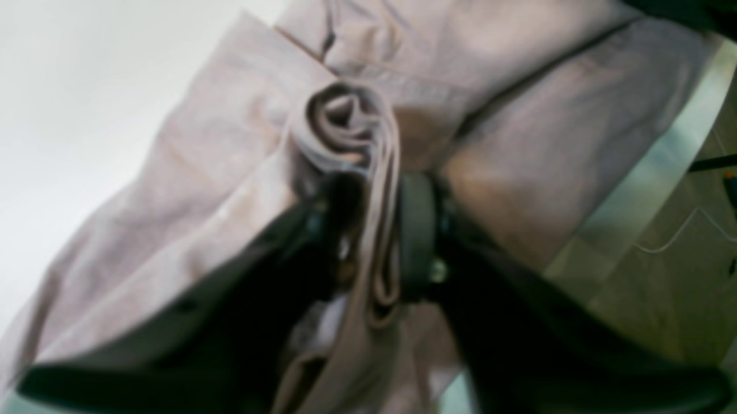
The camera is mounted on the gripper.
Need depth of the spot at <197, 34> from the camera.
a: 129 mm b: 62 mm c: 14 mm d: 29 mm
a
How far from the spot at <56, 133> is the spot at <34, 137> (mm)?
9 mm
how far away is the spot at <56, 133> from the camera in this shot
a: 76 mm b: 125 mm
b
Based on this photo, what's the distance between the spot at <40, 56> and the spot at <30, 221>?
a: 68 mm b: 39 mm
a
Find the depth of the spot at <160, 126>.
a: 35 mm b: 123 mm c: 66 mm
b
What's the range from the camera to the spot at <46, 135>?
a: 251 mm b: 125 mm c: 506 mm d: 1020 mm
b
